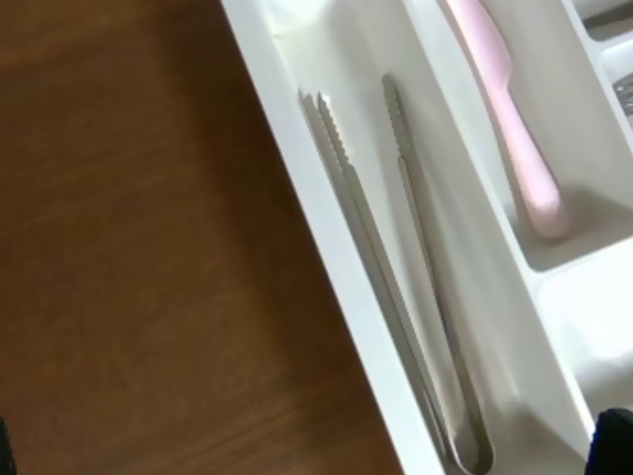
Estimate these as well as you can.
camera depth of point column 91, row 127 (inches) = 14
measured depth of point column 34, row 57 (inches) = 14
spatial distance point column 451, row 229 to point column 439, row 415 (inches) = 4
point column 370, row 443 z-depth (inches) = 14
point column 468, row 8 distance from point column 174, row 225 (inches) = 9
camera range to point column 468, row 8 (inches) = 15
